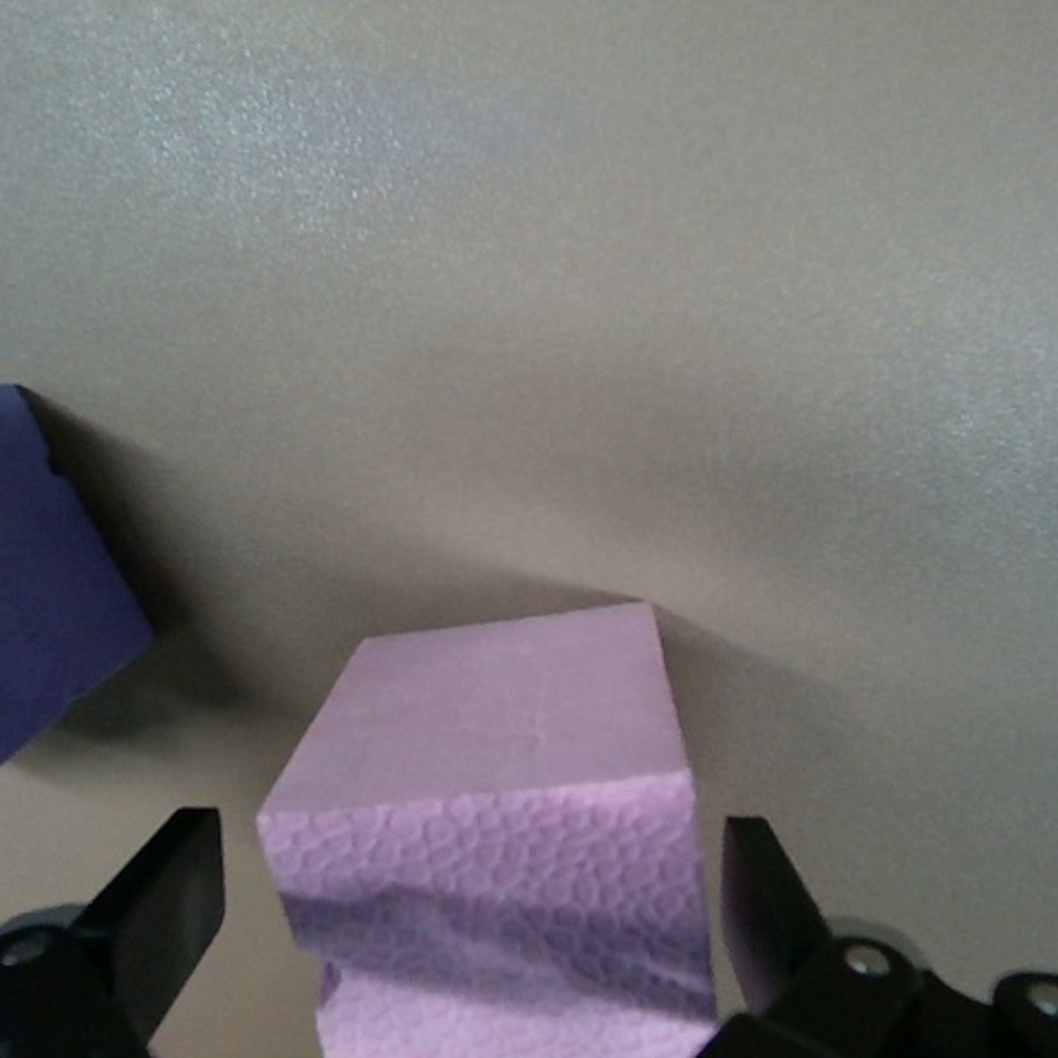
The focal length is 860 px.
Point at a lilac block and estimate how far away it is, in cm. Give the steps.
Pixel: (479, 821)
Edge pixels: (277, 881), (694, 824)
Span in the image = sqrt((694 - 277)^2 + (881 - 824)^2) = 421 px
Physical span ≈ 5.8 cm
Depth = focal length * physical span / span in the image = 860 * 5.8 / 421 = 11.8 cm
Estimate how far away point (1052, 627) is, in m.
0.164
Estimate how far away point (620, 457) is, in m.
0.162
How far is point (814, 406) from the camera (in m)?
0.156
